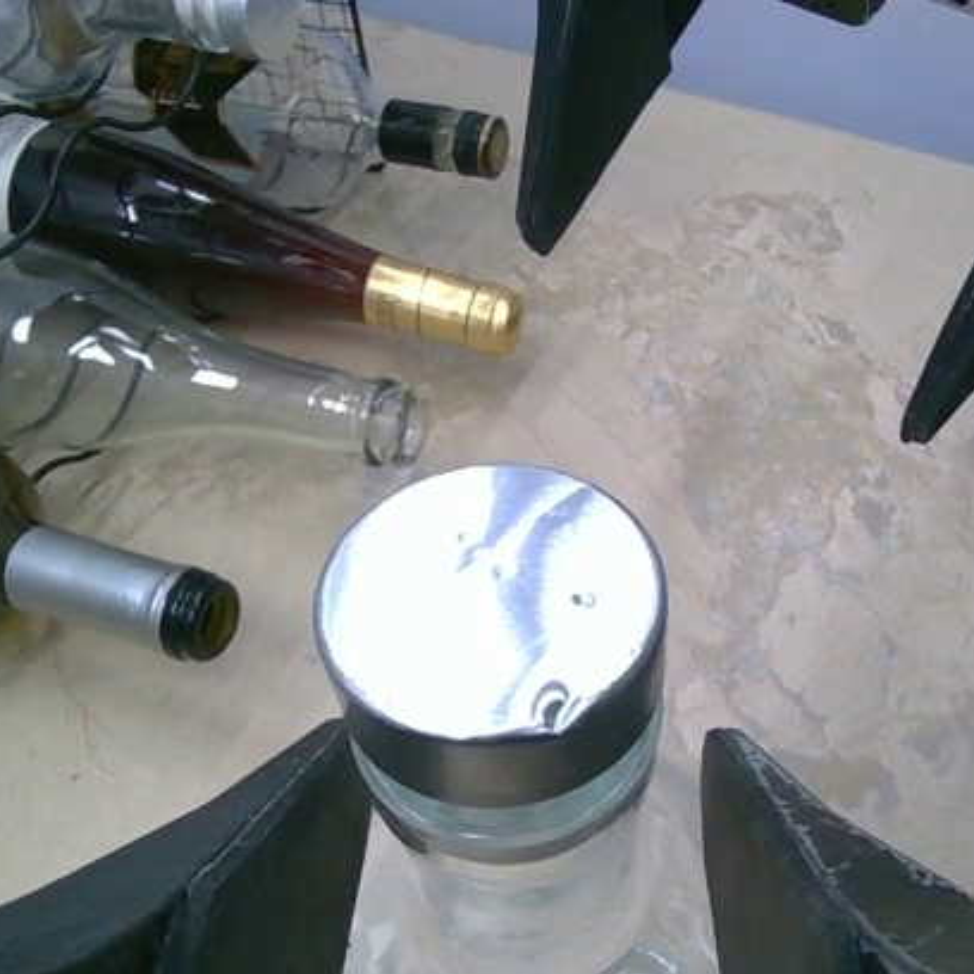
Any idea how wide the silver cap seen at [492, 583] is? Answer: 3.3 centimetres
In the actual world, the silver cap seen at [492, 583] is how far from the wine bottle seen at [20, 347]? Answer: 34.9 centimetres
